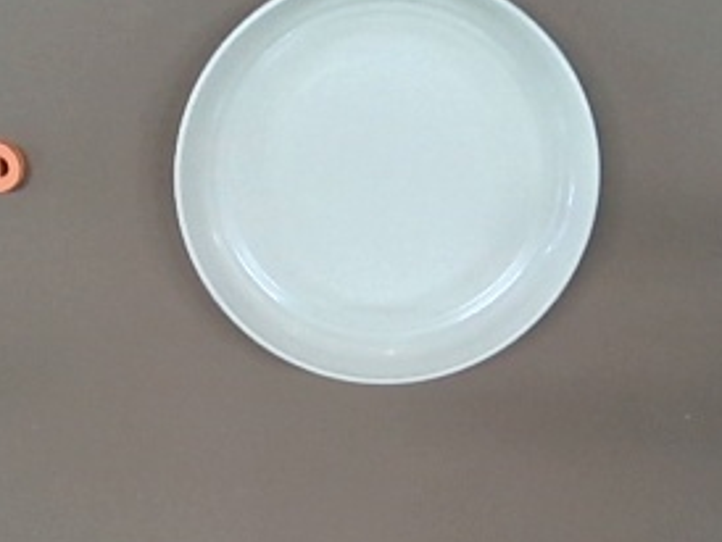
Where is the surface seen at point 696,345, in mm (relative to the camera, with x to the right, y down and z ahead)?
(173, 39, 529)

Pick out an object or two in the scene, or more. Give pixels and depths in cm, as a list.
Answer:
- beige plate (388,174): 50.2 cm

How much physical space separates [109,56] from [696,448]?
1.193 feet

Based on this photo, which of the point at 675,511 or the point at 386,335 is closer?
the point at 386,335

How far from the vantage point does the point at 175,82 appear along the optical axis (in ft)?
1.62

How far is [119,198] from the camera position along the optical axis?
0.51 metres

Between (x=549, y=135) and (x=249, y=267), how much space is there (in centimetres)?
15.8

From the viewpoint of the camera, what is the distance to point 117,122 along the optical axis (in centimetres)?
50.1

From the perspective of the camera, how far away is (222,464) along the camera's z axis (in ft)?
1.82

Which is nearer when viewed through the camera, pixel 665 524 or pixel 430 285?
pixel 430 285

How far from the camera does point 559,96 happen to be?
0.47m

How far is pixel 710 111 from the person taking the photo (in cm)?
49.6

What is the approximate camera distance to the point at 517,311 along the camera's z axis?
504 millimetres

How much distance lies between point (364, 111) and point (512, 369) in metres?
0.15

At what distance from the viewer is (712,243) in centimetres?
51.4

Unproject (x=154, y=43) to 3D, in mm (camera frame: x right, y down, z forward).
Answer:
(-98, -107, 490)

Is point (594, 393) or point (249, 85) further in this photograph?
point (594, 393)

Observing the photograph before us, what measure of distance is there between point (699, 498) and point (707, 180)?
177 mm
